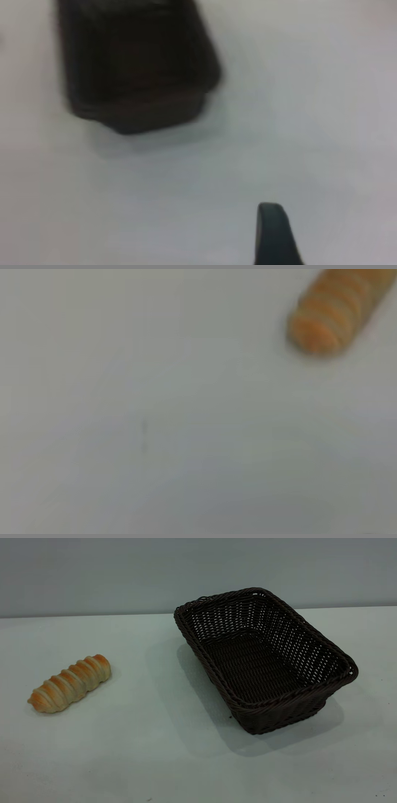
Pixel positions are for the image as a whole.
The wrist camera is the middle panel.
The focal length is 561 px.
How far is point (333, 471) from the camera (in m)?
0.487
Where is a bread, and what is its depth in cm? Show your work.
Pixel: (346, 295)
Edges: (318, 274), (371, 313)
Apparent size = √((371 − 318)² + (313 − 274)²) = 66 px
Physical size ≈ 6.3 cm
Depth = focal length × physical size ÷ apparent size = 561 × 6.3 ÷ 66 = 53.5 cm
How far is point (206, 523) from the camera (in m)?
0.470
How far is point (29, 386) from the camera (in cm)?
54.3
